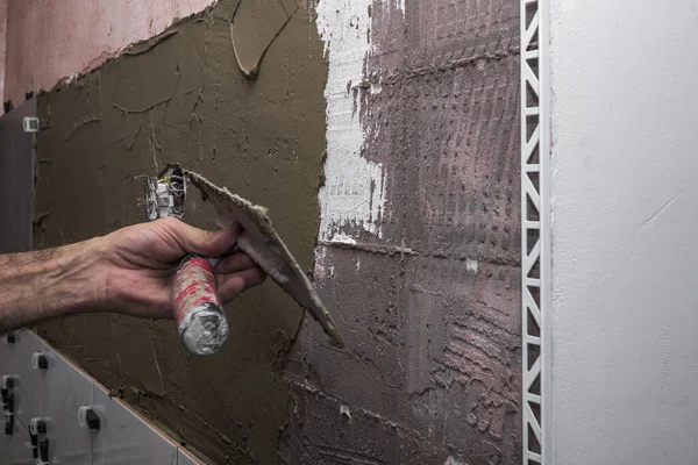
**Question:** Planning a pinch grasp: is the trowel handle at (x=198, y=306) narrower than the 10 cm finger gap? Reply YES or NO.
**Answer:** YES

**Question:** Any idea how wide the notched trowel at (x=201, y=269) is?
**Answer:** 12.4 cm

